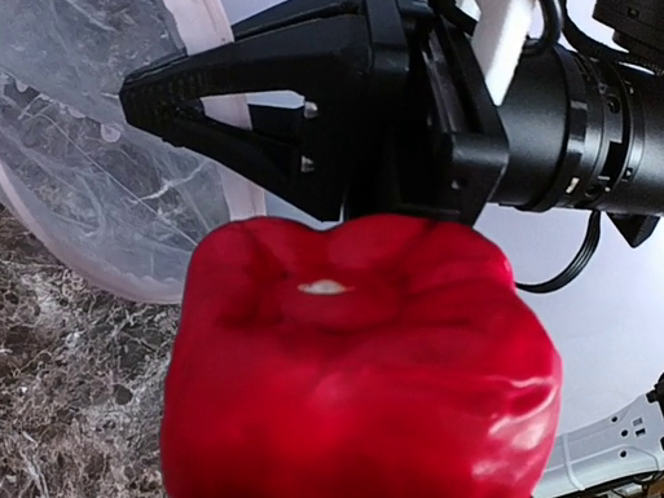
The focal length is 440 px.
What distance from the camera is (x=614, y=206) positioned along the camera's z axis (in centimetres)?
13.0

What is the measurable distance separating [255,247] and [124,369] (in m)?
0.28

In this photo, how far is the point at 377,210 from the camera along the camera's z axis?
11.8 cm

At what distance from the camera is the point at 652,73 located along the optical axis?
0.12 meters

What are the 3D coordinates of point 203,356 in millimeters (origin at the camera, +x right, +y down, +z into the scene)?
(-20, 17, 66)

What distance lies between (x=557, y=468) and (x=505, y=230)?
11.68 inches

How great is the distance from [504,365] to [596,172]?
3.51 inches

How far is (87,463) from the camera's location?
24.8cm

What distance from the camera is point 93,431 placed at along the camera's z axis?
264 mm

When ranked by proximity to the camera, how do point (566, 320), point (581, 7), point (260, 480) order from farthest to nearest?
point (566, 320), point (581, 7), point (260, 480)

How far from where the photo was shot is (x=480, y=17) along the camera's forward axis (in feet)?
0.31

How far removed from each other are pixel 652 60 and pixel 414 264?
0.348ft

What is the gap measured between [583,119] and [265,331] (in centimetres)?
10.5

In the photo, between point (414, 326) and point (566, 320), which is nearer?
point (414, 326)

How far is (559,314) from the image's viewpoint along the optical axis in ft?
1.75

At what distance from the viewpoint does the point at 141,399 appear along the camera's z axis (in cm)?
30.9

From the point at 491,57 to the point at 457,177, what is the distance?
32 mm

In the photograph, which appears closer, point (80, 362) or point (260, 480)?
point (260, 480)

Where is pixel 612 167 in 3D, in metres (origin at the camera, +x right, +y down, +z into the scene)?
(0.089, -0.025, 0.120)

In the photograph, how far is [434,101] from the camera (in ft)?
0.32

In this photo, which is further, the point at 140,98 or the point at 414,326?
the point at 140,98

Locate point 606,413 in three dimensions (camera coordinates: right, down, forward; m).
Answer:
(0.413, 0.254, 0.554)

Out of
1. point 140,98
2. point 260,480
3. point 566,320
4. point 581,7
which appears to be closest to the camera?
point 260,480
